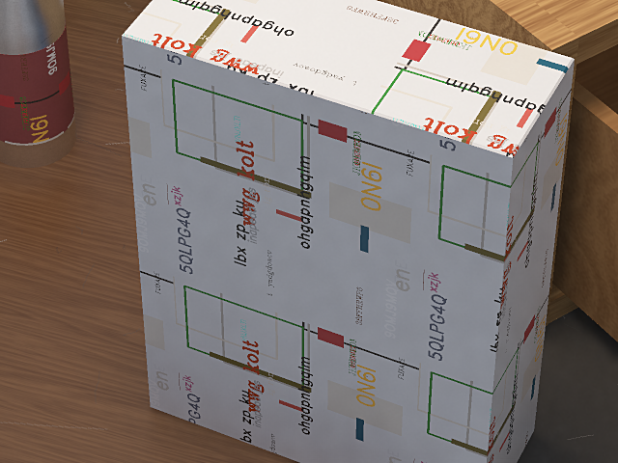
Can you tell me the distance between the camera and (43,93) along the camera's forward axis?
1042 mm

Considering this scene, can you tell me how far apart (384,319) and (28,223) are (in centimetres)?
25.6

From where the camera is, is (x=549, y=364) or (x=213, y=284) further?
(x=549, y=364)

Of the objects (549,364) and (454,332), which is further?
(549,364)

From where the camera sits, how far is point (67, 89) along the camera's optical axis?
1.056 m

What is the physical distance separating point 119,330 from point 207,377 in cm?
8.1

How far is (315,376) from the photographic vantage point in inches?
35.12

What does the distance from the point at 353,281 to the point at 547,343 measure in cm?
17.4

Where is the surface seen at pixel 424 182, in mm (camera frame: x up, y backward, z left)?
(18, -791, -42)

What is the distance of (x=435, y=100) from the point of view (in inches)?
30.88

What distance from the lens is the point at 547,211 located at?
2.752 ft

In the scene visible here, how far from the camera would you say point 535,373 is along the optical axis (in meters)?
0.913

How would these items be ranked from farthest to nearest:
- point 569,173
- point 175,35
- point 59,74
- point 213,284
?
point 59,74
point 569,173
point 213,284
point 175,35

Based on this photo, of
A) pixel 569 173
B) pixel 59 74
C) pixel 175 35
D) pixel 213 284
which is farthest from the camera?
pixel 59 74

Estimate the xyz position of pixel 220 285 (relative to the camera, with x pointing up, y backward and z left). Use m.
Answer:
(-0.022, -0.881, 0.036)

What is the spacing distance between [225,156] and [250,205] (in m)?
0.024

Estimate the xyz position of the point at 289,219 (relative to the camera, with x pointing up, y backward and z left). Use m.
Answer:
(0.005, -0.837, 0.008)

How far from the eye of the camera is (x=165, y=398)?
0.949 metres

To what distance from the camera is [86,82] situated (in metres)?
1.118

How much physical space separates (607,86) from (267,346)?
0.284 meters

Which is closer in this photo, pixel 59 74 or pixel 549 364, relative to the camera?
pixel 549 364

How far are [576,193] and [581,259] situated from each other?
0.116 feet

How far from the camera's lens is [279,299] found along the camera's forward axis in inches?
34.27
